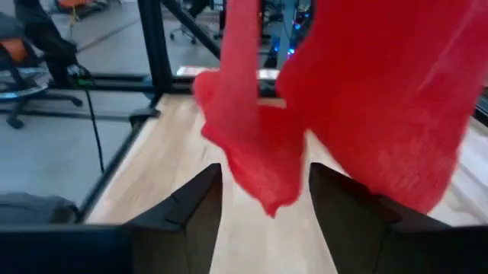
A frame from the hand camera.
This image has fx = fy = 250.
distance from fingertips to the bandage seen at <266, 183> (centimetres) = 0.4
